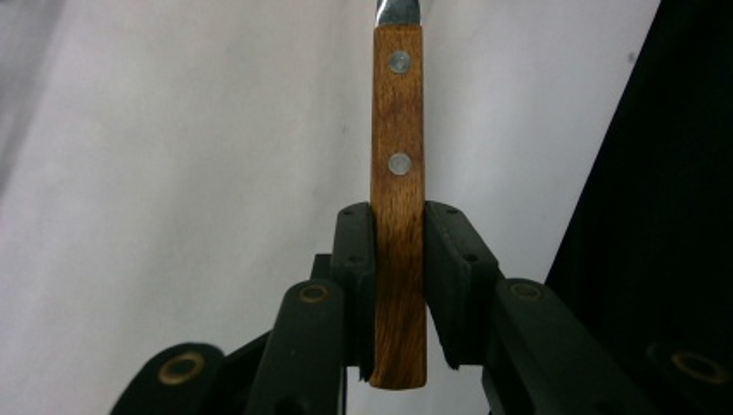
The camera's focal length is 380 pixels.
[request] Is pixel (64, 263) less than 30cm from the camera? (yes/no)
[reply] Yes
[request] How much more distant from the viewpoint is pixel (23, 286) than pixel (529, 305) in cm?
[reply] 8.7cm
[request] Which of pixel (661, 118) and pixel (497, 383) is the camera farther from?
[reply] Pixel (661, 118)
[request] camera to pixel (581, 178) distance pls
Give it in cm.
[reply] 13.4cm
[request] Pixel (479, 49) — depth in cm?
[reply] 13.9cm
